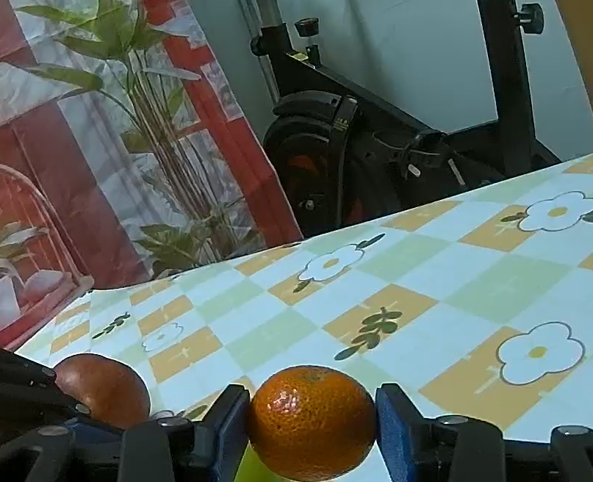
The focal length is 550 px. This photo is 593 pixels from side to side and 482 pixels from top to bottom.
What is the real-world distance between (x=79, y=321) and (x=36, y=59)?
2.118ft

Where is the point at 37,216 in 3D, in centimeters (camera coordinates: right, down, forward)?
(-50.9, -5.2, 99.5)

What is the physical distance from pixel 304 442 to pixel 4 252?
3.280 feet

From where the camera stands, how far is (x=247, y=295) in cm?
45.4

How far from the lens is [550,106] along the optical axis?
110.6cm

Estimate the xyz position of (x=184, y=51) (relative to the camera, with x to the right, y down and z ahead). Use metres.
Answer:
(-0.255, -0.433, 1.180)

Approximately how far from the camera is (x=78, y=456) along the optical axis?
86 mm

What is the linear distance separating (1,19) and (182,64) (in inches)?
16.70

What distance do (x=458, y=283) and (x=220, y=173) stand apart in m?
0.98

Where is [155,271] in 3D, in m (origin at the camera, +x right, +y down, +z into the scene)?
(-0.301, 0.064, 1.143)

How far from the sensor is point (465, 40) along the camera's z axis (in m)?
1.18

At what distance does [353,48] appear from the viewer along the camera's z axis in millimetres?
1447

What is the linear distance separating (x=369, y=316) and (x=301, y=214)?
1106mm

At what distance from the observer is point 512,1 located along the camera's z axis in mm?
806

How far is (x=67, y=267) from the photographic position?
3.377 feet

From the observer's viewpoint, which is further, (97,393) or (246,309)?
(246,309)

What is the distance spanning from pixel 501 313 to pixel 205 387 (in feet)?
0.61

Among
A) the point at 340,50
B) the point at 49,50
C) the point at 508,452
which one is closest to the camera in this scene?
the point at 508,452

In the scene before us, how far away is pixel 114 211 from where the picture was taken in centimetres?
109.2

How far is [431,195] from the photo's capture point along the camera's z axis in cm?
117.0

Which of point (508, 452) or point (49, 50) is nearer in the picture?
point (508, 452)

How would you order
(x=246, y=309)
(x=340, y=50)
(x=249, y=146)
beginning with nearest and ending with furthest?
(x=246, y=309) → (x=249, y=146) → (x=340, y=50)

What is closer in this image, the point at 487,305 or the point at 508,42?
the point at 487,305
